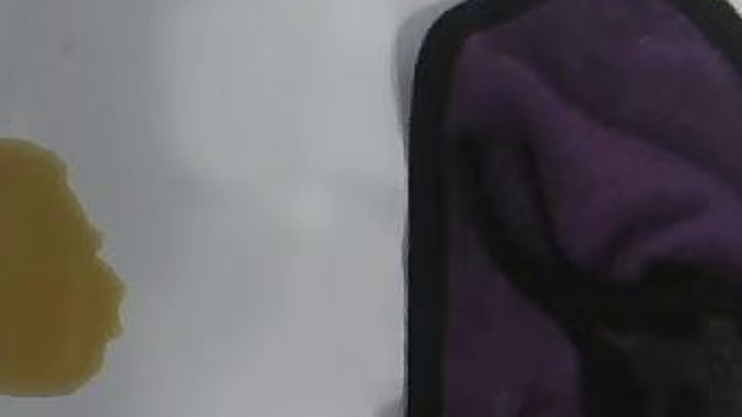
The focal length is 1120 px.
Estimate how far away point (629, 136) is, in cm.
26.3
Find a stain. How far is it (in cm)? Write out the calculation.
Position in the image: (33, 304)
Opposite edges: (22, 141), (46, 393)
Size in pixels = √((46 − 22)² + (393 − 141)²) = 253 px
True size ≈ 7.0 cm
Depth = focal length × true size / size in pixels = 1120 × 7.0 / 253 = 31.0 cm
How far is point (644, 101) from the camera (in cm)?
26.6
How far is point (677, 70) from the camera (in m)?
0.263
